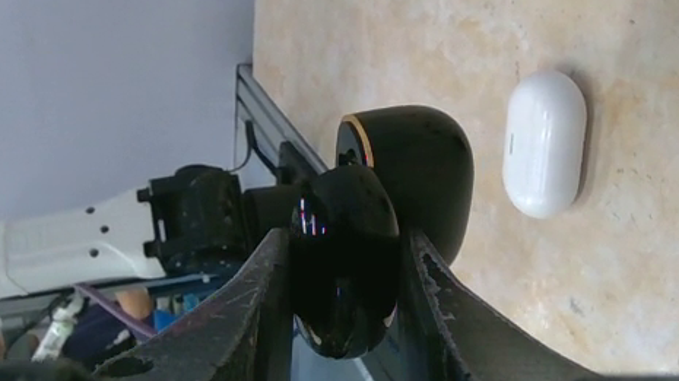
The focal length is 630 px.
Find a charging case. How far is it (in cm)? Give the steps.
Position in the image: (546, 114)
Edge pixels: (537, 216), (551, 72)
Span in the image = √((551 - 537)² + (216 - 72)²) = 145 px
Actual span ≈ 6.4 cm
Depth = focal length · actual span / span in the image = 630 · 6.4 / 145 = 27.8 cm
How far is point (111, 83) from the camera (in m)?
0.77
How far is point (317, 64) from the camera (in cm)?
57.3
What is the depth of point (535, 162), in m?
0.28
